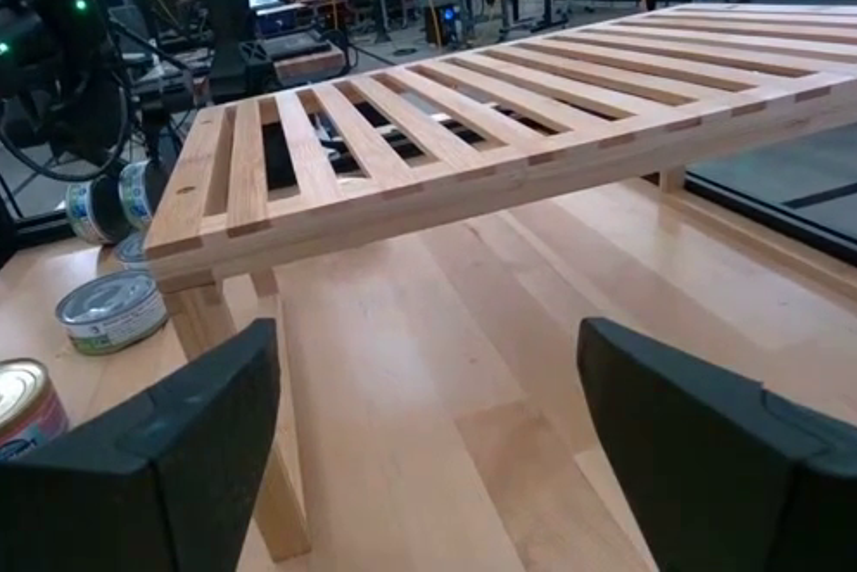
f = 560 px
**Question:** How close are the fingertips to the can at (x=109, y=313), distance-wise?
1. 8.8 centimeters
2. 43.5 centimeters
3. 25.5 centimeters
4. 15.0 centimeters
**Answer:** 2

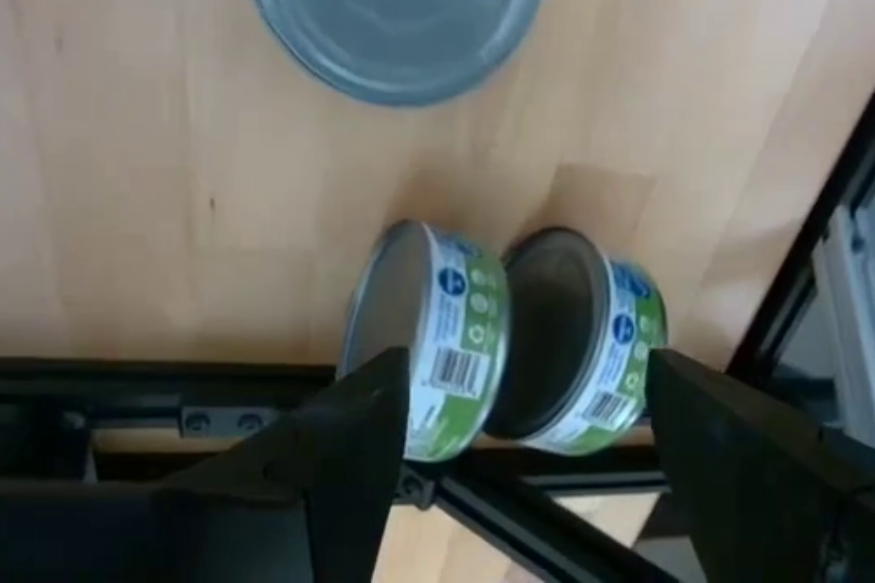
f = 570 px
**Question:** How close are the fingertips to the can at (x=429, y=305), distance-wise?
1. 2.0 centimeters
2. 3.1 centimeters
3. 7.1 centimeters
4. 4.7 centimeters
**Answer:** 3

